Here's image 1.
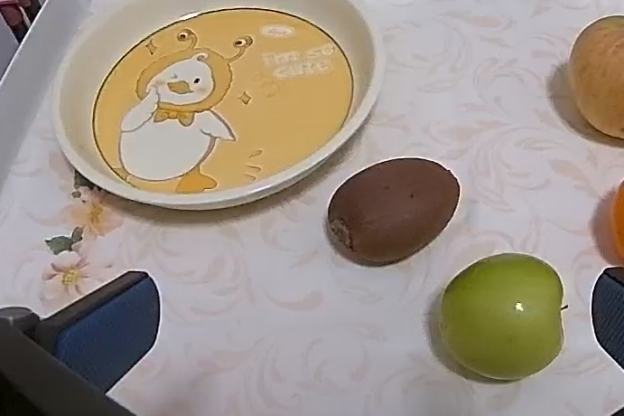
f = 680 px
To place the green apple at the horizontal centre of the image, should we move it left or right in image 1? left
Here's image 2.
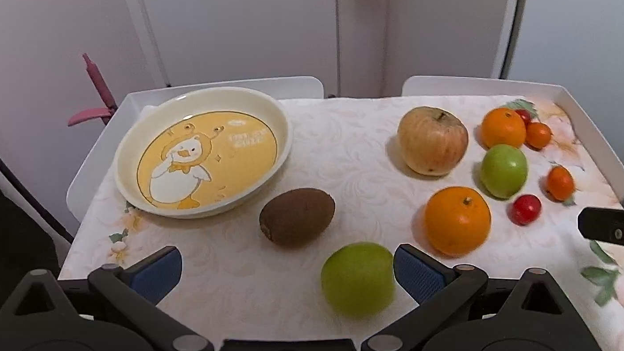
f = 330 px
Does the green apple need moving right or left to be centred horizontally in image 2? left
